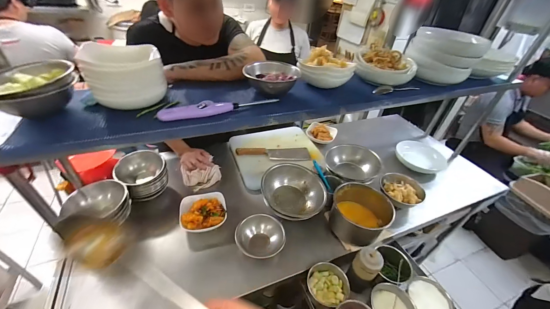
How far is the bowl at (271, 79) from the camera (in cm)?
64.3
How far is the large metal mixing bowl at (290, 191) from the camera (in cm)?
83.5
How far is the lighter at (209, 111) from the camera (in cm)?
56.6
